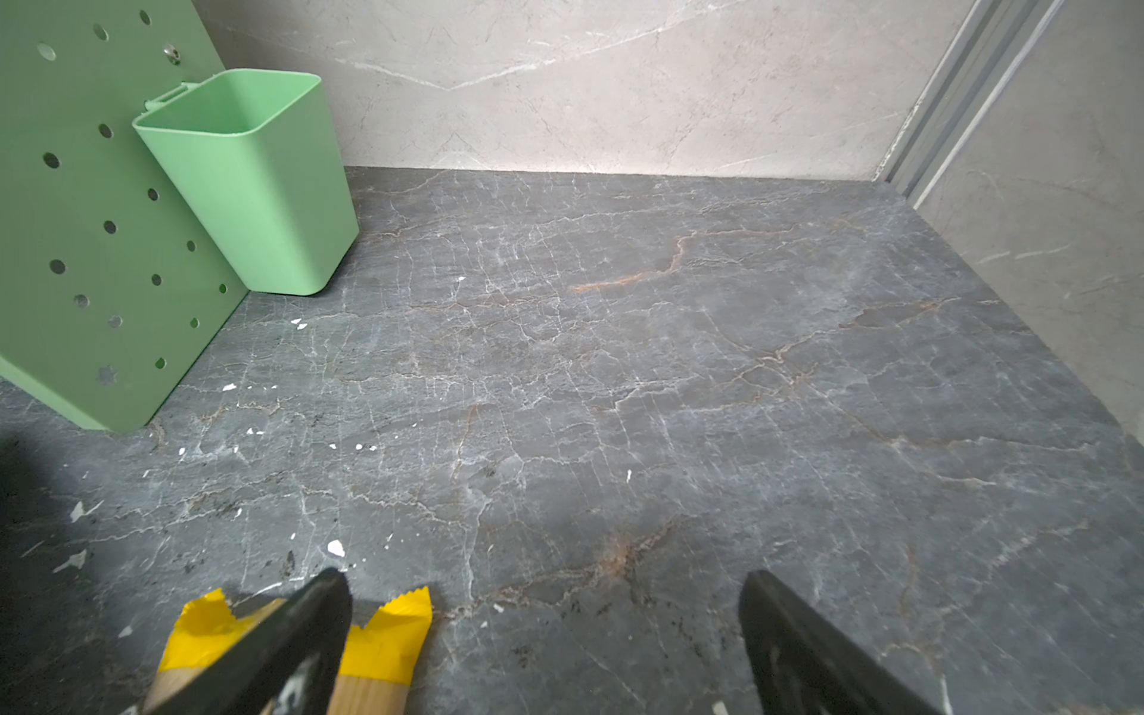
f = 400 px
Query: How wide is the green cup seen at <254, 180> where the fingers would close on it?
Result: 3.6 in
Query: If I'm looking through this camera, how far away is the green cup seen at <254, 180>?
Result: 8.3 in
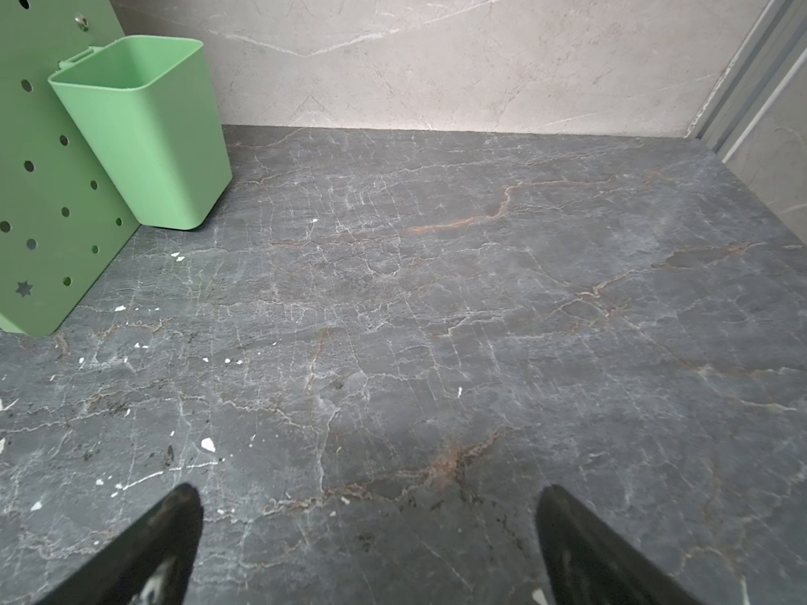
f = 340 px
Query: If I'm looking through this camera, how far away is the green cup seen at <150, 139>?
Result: 8.5 in
